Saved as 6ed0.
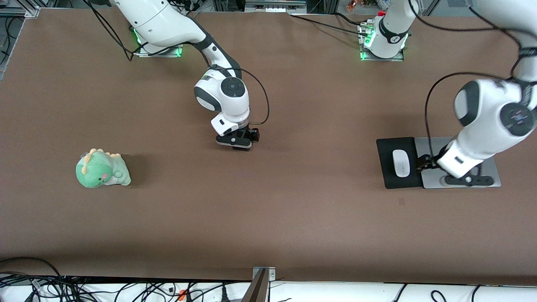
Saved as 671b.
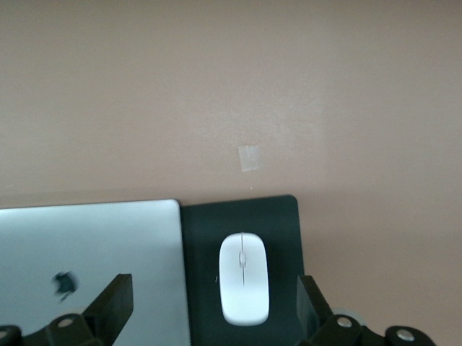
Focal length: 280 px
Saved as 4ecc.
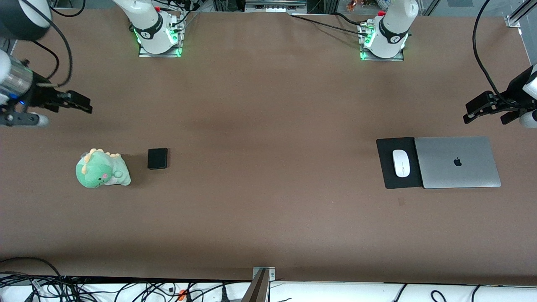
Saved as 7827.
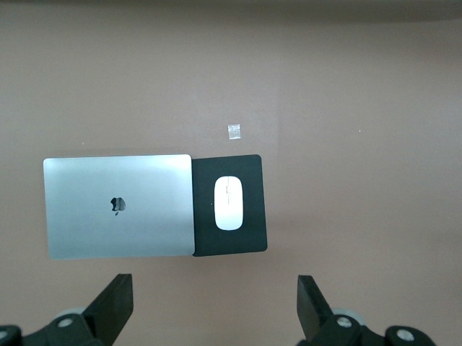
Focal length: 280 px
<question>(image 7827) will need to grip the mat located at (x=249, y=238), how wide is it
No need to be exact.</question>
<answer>148mm</answer>
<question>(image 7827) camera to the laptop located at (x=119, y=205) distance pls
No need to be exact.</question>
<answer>572mm</answer>
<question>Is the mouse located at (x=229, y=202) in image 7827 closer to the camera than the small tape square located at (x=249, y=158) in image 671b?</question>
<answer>no</answer>
